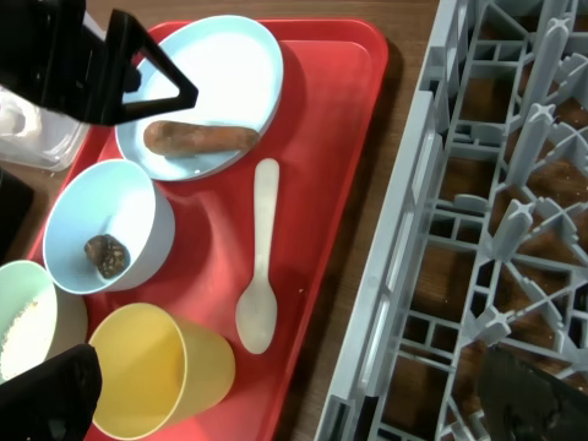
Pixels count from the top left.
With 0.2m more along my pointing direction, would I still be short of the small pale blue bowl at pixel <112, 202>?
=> Yes.
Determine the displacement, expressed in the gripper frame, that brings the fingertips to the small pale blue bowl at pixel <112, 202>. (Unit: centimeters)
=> Left: 16.8cm, down: 6.9cm and forward: 27.1cm.
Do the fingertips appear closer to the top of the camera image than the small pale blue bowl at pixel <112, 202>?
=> No.
